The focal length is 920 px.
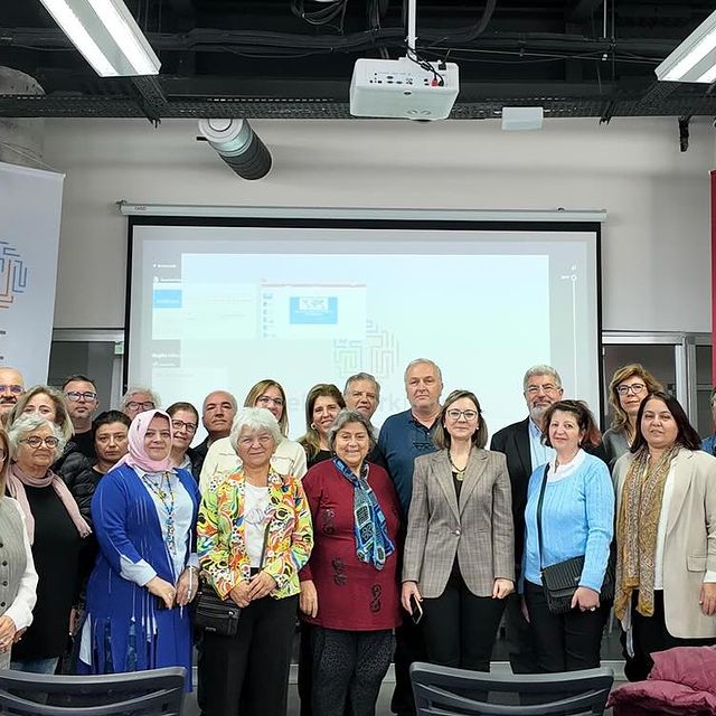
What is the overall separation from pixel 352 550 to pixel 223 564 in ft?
1.69

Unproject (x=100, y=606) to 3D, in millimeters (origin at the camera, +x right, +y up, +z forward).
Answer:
(-924, -892, 3289)

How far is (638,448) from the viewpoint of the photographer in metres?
3.75

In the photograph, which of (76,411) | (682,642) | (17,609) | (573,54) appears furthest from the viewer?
(573,54)

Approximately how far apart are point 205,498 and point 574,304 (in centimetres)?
351

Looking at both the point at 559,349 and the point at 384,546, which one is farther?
the point at 559,349

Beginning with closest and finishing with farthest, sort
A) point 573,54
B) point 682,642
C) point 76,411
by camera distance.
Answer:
point 682,642 < point 76,411 < point 573,54

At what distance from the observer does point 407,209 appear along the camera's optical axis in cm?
616

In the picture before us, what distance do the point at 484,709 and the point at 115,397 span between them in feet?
14.7

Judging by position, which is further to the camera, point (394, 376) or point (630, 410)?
point (394, 376)

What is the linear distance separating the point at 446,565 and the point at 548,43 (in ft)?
9.95

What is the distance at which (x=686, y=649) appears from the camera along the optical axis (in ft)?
7.94

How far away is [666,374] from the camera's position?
6305 millimetres

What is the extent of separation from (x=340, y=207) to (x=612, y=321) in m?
1.99

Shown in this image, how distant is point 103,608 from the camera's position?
3.29 meters

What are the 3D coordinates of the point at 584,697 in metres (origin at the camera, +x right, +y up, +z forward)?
(0.52, -0.78, 2.10)

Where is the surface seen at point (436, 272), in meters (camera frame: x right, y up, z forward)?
(0.53, 0.57, 6.16)

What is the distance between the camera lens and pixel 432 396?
397cm

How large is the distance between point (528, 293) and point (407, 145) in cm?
129

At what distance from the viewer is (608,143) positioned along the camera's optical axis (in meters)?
6.28

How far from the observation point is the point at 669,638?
352 centimetres

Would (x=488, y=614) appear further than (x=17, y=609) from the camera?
Yes

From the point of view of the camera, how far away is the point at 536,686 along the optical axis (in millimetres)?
2072
